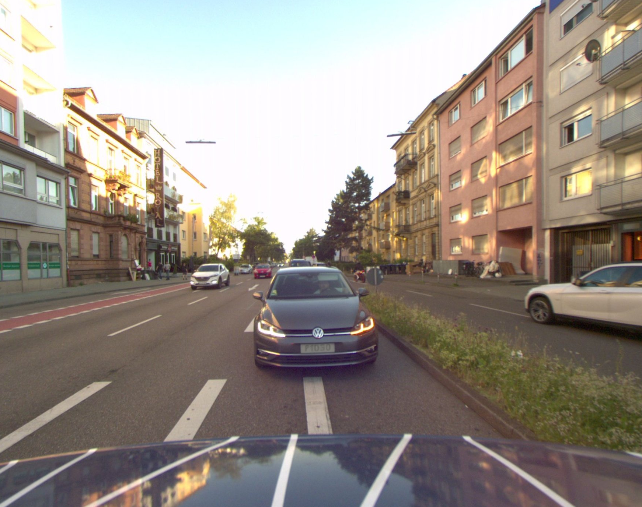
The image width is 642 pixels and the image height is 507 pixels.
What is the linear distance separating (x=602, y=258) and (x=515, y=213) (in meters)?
5.75

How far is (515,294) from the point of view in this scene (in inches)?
662

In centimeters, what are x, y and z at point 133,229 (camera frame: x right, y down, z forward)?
(-1709, -218, 2911)

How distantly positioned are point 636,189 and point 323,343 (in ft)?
52.1

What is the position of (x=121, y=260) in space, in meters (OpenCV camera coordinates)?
(-17.02, 0.65, 27.09)

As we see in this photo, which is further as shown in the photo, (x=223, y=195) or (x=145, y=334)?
(x=223, y=195)

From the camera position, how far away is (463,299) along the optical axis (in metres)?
15.3

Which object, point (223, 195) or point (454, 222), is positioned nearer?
point (454, 222)

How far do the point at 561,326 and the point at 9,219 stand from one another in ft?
78.9

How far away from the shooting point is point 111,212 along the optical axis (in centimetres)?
2873

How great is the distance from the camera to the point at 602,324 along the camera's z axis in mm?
7083

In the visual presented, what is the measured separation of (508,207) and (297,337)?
22.7m

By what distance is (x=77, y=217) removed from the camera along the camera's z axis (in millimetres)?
23114

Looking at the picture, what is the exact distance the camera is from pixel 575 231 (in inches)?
730

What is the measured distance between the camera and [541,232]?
20.0 metres

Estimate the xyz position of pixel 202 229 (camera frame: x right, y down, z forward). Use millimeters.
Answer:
(-18397, -3647, 50150)

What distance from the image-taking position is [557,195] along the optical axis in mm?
19035

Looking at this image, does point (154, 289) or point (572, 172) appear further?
point (154, 289)

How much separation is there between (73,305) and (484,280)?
23329mm

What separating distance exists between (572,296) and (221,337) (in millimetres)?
7836

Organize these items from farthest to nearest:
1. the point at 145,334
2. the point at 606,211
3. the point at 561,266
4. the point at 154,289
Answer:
1. the point at 154,289
2. the point at 561,266
3. the point at 606,211
4. the point at 145,334

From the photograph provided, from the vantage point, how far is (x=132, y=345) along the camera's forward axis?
266 inches

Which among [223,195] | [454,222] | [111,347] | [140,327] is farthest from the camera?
[223,195]
